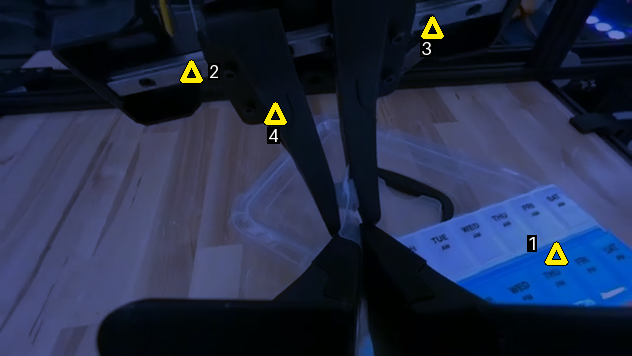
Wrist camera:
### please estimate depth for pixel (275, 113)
4.3 inches

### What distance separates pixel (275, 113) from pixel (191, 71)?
2.1 inches

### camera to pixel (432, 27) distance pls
5.8 inches

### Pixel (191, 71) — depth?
5.3 inches

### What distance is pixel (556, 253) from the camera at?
8.4 inches

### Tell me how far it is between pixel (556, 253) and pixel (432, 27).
6.9 inches

